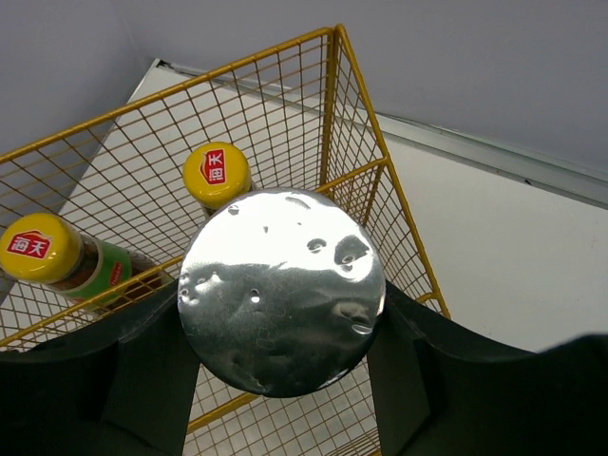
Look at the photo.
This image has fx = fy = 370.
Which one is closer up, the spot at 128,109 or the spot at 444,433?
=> The spot at 444,433.
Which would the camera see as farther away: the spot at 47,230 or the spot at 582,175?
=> The spot at 582,175.
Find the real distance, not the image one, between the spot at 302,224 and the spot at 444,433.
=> 6cm.
